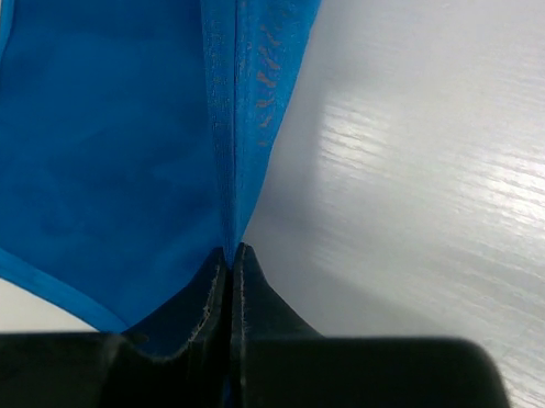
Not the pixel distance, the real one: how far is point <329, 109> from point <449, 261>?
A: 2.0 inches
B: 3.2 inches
B
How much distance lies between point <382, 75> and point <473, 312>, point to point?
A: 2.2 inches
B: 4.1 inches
B
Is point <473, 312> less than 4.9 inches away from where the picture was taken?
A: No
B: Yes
A
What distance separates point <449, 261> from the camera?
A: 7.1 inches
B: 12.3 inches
A
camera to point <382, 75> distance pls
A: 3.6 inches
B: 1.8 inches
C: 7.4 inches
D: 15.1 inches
C
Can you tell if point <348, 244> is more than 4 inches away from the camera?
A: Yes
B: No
A
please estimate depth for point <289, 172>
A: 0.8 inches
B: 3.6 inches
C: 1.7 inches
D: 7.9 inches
D
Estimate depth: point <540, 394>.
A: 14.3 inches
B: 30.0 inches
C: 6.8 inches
C
